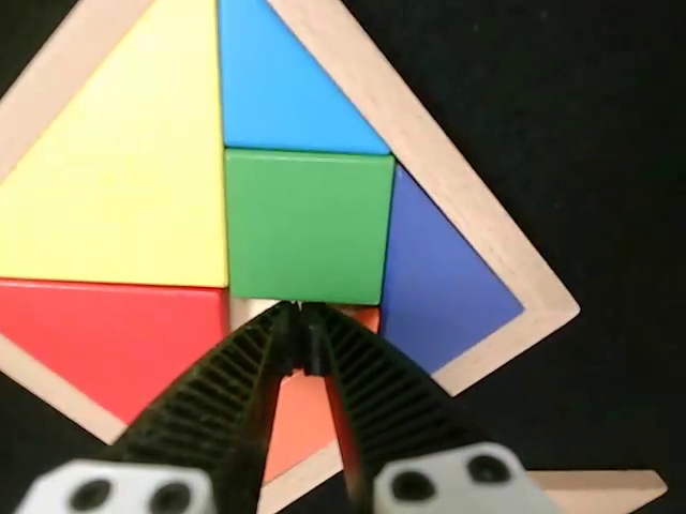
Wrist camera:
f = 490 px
Input: Depth-wise, which is further back, the light blue triangle at pixel (281,91) or the red triangle at pixel (106,332)?
Options: the light blue triangle | the red triangle
Output: the red triangle
Input: How far from the camera would you say the yellow triangle at pixel (118,193) is?
Options: 0.110 meters | 0.211 meters
Output: 0.110 meters
Input: Work out whether the spot at pixel (183,454) or the green square at pixel (308,226) is the more distant one.
Options: the spot at pixel (183,454) | the green square at pixel (308,226)
Output: the green square at pixel (308,226)
